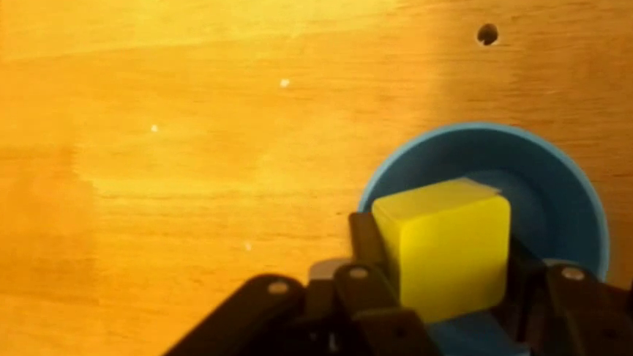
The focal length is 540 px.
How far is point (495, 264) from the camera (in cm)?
14.6
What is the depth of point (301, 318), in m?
0.117
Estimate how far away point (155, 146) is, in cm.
32.7
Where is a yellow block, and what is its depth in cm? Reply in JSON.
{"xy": [441, 222], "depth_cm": 14.0}
